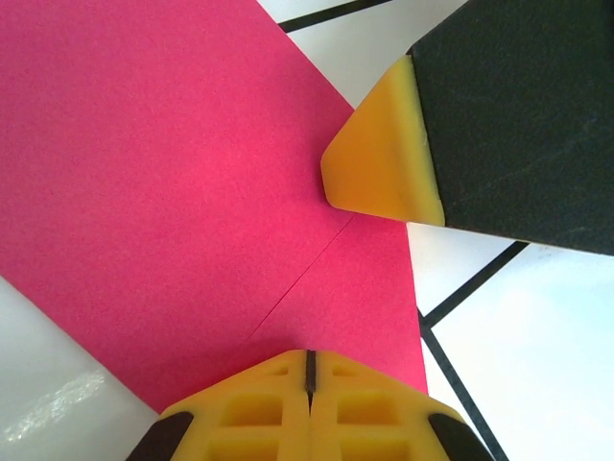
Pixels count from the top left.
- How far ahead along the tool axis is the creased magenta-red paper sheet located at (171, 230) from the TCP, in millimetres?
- 15 millimetres from the fingertips.
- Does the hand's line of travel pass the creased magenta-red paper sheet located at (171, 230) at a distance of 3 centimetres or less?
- nope
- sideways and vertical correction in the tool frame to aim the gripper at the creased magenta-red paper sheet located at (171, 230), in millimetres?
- Move 35 millimetres left and 31 millimetres up.
